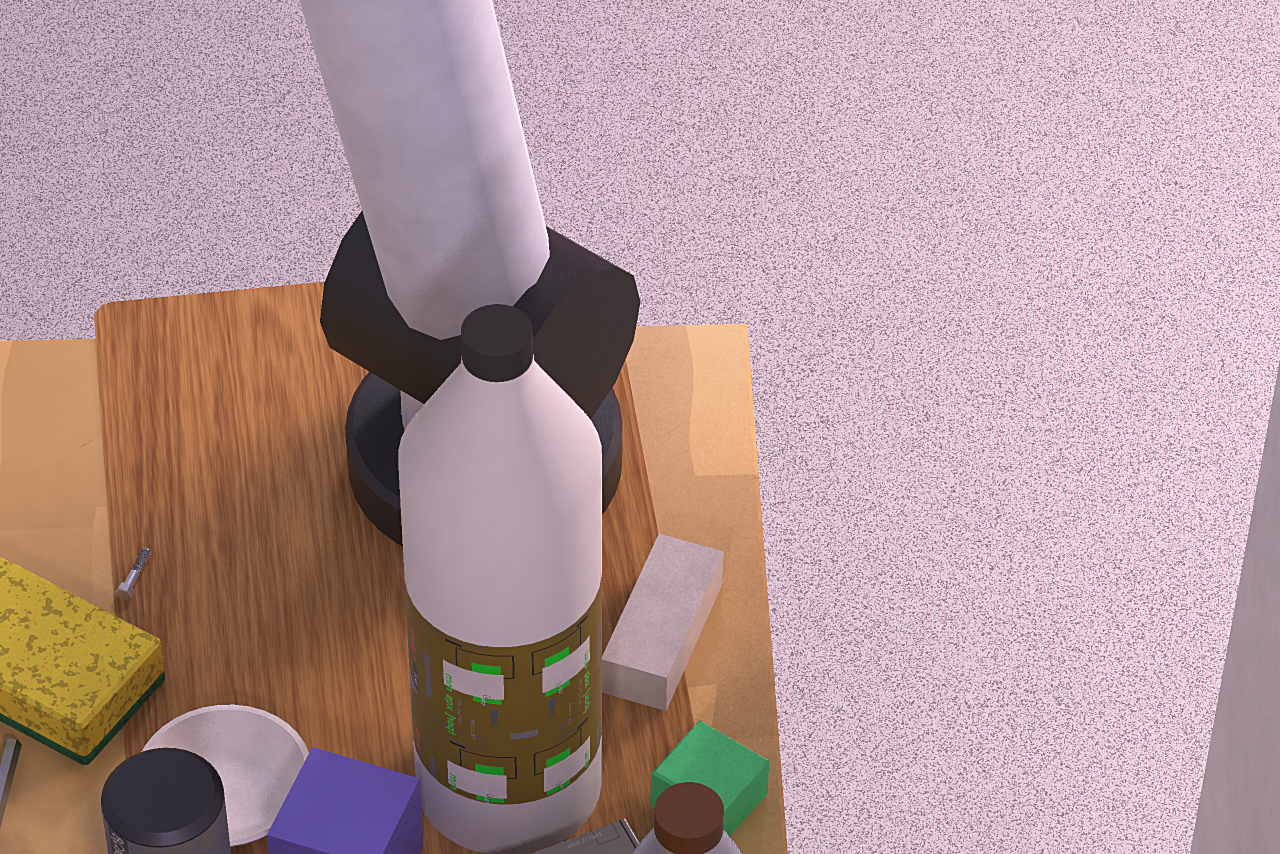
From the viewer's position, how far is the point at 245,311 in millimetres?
2143

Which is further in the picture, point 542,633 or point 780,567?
point 780,567

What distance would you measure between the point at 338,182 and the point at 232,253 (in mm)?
111

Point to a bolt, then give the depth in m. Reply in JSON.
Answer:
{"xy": [133, 576], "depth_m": 2.014}

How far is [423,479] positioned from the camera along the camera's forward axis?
1.745 meters

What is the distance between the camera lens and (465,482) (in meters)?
1.733

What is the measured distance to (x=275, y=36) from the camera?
3333 millimetres

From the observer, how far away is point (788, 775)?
283.6 cm

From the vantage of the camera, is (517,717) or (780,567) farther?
(780,567)

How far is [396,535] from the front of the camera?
2.028 meters

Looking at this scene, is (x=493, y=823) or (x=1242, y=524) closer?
(x=493, y=823)

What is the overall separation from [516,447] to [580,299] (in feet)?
0.736

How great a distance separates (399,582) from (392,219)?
23.2 cm

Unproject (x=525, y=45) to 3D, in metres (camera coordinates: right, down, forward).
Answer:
(-0.093, -0.310, 3.328)

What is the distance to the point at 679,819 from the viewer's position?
68.97 inches

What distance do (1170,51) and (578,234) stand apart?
52.4cm

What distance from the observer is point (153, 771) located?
5.824 feet

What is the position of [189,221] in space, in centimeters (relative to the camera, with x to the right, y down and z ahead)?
(-35.1, -16.0, 319.1)
